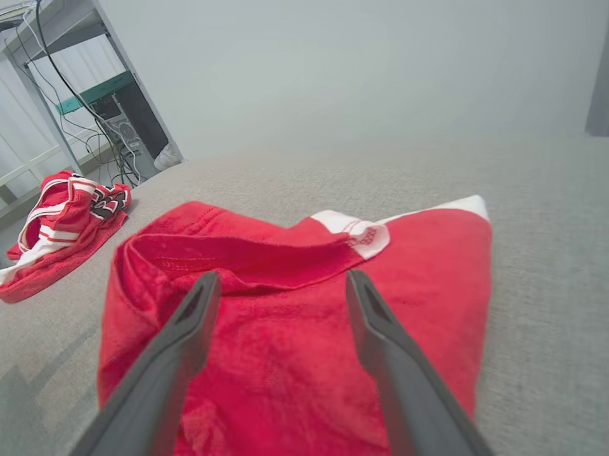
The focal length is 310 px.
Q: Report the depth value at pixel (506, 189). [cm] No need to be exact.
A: Roughly 24 cm.
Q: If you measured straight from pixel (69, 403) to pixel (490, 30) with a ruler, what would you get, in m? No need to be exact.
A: Roughly 0.66 m.
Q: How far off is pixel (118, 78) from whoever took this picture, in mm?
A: Roughly 1446 mm.
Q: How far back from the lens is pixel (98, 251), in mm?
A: Roughly 350 mm.
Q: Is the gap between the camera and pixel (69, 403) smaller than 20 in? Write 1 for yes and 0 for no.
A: 1
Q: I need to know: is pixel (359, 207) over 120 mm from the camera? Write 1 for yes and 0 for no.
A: 1
